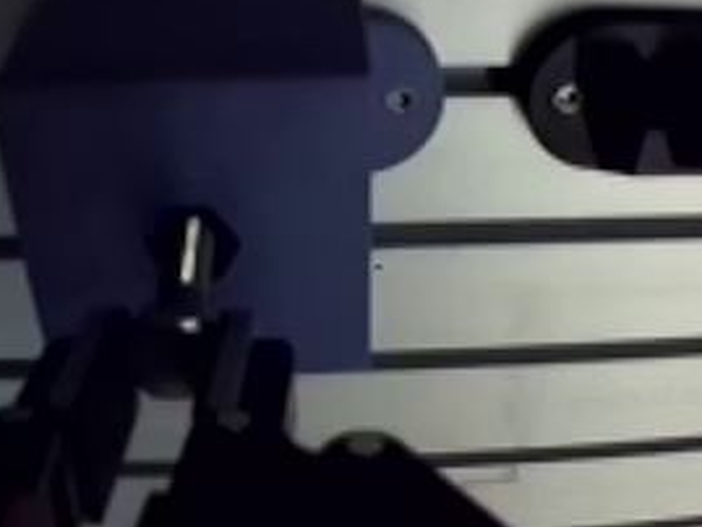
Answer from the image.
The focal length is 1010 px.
The actual distance between the spot at pixel (499, 92) and the spot at pixel (426, 358) is close to 10 centimeters.
Seen from the camera, the spot at pixel (497, 136) lies at a depth of 27 centimeters.
Out of the spot at pixel (442, 196) and the spot at pixel (426, 358), the one further from the camera is the spot at pixel (426, 358).
Between the spot at pixel (197, 199) and the spot at pixel (499, 92), the one lying at greater depth is the spot at pixel (499, 92).
From the lens, the spot at pixel (625, 316) is about 31 centimeters away.
The range from the camera to the spot at pixel (121, 129) is 19 centimeters.
